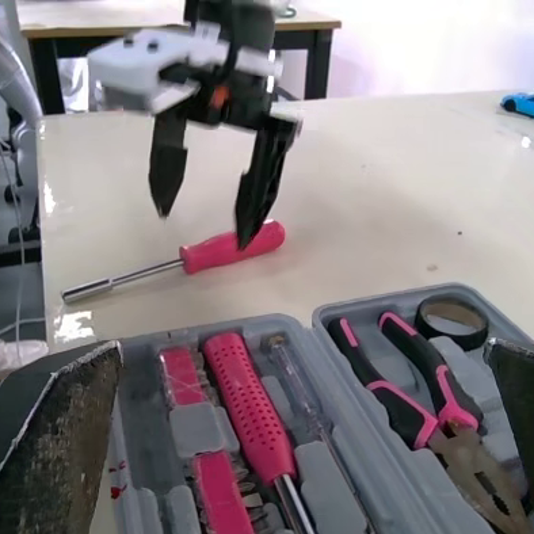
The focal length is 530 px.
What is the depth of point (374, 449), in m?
0.240
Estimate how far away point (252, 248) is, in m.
0.397
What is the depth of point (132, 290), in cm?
37.2
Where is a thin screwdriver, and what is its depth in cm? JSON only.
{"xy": [218, 251], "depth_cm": 38.7}
